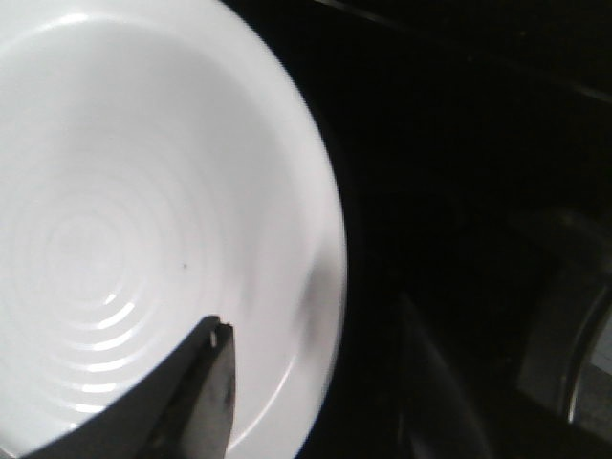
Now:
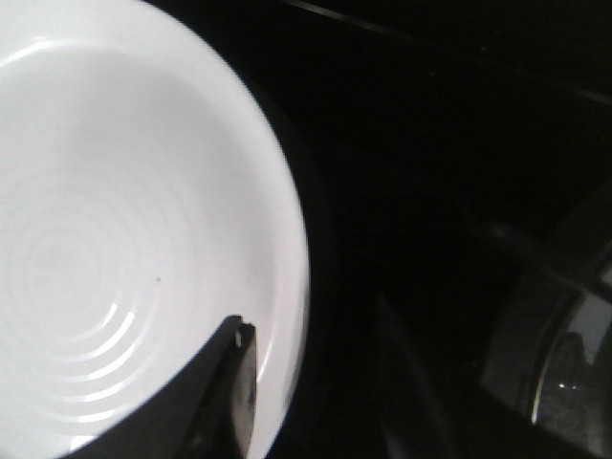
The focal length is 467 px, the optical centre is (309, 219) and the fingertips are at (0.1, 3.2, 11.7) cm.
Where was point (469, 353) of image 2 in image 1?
[503, 345]
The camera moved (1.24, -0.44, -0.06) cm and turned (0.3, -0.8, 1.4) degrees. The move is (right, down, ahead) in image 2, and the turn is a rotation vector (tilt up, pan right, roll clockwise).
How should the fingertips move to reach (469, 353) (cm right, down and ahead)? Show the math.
In image 1: (503, 345)
Lens distortion: small
Without the rotation = (503, 345) rotated by (-0.3, 0.8, -1.4) degrees = (514, 343)
Shift in x = 514 − 469 = 45 px
Pixels from centre = 514 − 309 = 205 px
Depth = (focal length × move right − pixels from centre × move ahead) / shift = (467 × 1.24 − 205 × (-0.06)) / 45 = (579.08 − (-12.3)) / 45 = 591.38 / 45 = 13.1 cm
Right of the camera = (x − centre x) × depth / focal length = (469 − 309) × 13.1 / 467 = 4.5 cm
Down from the camera = (y − centre y) × depth / focal length = (353 − 219) × 13.1 / 467 = 3.8 cm
Offset = (right, down, depth) − fingertips = (4.5, 3.8, 13.1) − (0.1, 3.2, 11.7) = (4.4, 0.6, 1.4) cm
Between the fingers? maybe
